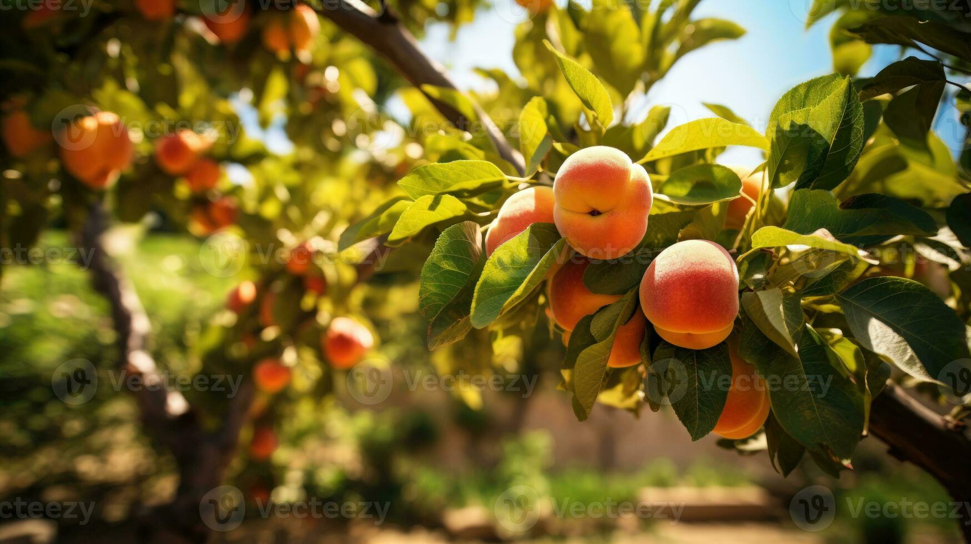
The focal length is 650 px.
### Figure out the length of the green leaf @ 856,217.
90 mm

### how far is it the peach @ 602,202 to the green leaf @ 856,217
150 mm

### distance camera the cluster of peaches @ 666,286
384 mm

### Estimate depth: the peach @ 602,202.
397 mm

### How far is the green leaf @ 856,217 from where the picture was taken?
385 mm

### Width across the cluster of peaches @ 666,286, please.
199 mm

